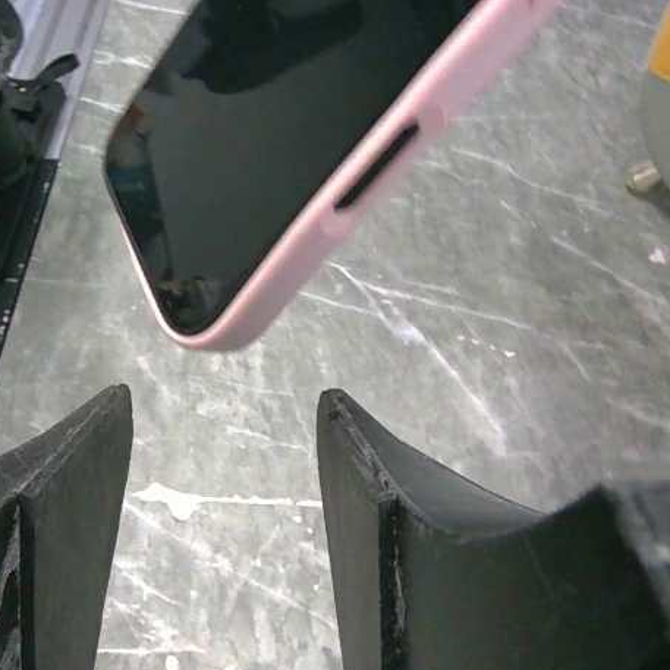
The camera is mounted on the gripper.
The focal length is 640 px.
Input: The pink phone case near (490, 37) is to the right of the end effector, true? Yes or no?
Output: Yes
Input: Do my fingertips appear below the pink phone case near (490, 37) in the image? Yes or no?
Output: Yes
